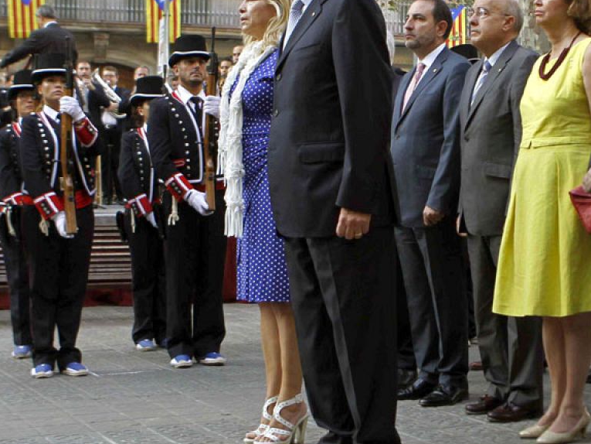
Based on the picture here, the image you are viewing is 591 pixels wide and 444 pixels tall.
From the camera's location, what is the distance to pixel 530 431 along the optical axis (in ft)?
21.1

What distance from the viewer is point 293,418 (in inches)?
249

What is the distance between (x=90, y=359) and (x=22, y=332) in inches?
23.0

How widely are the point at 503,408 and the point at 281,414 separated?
135 cm

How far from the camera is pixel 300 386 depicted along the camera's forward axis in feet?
20.9

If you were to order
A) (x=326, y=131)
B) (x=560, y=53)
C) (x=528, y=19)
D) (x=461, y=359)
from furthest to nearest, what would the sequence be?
(x=528, y=19)
(x=461, y=359)
(x=560, y=53)
(x=326, y=131)

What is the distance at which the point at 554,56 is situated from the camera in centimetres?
657

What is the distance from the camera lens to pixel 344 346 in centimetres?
532

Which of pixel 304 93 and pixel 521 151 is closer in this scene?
pixel 304 93

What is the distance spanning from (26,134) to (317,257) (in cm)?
475

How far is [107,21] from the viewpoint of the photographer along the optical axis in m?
40.1

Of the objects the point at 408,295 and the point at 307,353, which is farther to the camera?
the point at 408,295

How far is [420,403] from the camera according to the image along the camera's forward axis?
7.66 meters

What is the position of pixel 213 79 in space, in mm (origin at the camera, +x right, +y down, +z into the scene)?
(-735, -1284, 12031)

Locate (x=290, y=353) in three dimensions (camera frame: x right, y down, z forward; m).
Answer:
(-0.02, 0.62, 6.37)

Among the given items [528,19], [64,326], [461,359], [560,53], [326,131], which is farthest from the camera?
[528,19]

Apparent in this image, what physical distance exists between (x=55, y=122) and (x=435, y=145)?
308cm

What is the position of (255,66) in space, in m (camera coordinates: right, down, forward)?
(-0.20, -0.77, 6.58)

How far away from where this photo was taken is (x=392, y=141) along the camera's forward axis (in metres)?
8.37

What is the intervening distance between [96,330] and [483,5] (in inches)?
240

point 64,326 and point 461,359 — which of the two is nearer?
point 461,359

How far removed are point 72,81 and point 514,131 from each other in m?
3.81

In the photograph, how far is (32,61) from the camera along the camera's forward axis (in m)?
10.6
